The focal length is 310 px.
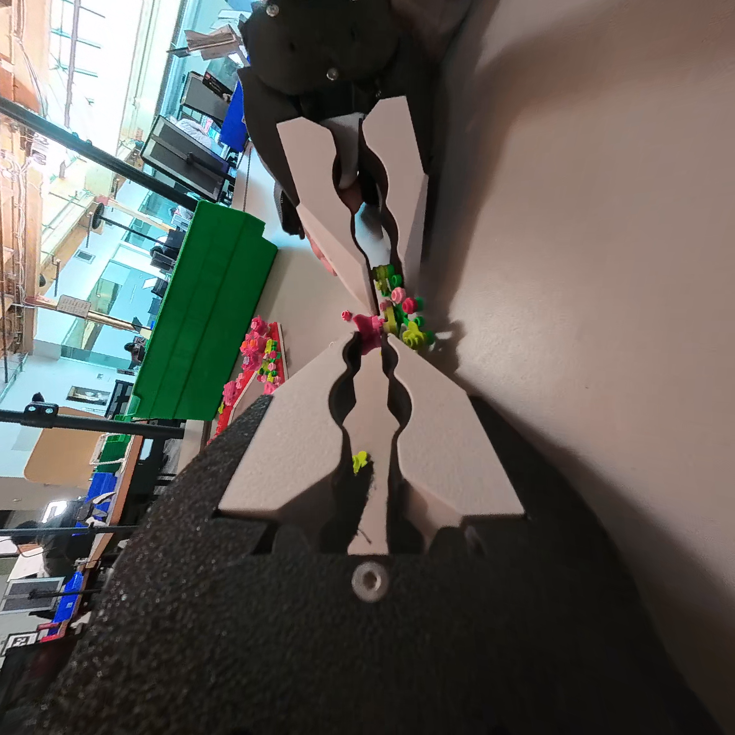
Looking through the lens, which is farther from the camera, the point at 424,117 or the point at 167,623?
the point at 424,117

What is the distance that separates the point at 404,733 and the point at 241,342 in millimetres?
441

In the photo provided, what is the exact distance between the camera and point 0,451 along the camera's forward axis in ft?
15.605

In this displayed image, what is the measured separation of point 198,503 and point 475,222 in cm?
15.9

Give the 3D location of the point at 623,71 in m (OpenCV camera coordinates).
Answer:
(0.094, -0.109, 0.114)

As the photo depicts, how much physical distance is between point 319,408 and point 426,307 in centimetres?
9.5

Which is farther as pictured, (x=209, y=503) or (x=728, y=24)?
(x=728, y=24)

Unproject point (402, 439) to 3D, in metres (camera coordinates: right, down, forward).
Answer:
(0.009, 0.019, 0.080)

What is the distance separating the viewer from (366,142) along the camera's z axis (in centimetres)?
15.0

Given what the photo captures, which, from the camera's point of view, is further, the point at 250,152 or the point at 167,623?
the point at 250,152

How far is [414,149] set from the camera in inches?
5.94

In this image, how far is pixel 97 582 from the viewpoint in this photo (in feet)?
9.097

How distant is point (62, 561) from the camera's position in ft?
7.516

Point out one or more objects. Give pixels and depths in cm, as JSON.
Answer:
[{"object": "green bin", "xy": [203, 310], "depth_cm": 39.1}]

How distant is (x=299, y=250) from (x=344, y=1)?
0.715 feet

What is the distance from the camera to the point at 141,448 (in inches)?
63.04

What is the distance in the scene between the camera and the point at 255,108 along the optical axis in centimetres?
14.9

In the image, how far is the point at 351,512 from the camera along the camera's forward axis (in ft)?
0.534
